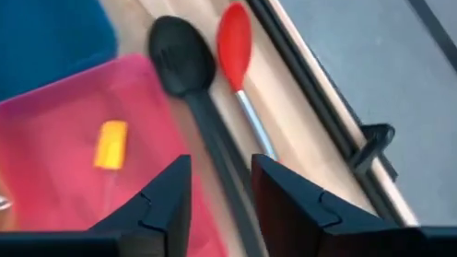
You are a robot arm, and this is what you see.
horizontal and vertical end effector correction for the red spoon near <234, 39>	Right: 3 centimeters / up: 1 centimeter.
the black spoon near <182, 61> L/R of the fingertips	Left.
